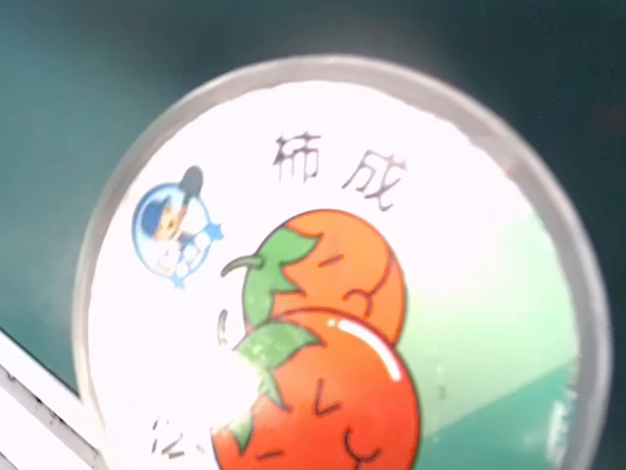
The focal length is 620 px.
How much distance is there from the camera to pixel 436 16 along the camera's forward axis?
0.182 m

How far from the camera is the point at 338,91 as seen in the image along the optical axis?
0.110 m

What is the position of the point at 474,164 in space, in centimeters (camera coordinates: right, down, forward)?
(2.2, -0.9, 10.4)

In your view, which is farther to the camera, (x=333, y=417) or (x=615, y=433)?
(x=615, y=433)

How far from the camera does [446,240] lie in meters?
0.103

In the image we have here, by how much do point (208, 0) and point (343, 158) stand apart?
0.113 m

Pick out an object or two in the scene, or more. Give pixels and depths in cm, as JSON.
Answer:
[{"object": "lid", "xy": [341, 335], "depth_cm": 10.3}]

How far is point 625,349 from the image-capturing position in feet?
0.556

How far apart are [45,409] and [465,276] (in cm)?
17.4

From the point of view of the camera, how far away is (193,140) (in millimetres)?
115

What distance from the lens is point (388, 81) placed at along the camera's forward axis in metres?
0.109

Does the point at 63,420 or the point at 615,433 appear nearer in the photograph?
the point at 615,433

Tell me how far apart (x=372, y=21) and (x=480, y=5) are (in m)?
0.026

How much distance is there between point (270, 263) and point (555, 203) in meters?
0.042

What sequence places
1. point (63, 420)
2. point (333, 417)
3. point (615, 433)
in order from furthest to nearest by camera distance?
point (63, 420), point (615, 433), point (333, 417)

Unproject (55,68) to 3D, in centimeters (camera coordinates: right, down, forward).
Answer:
(-9.3, -5.6, 21.3)

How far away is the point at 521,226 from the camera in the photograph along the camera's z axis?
102 mm

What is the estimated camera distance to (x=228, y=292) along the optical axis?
0.358ft
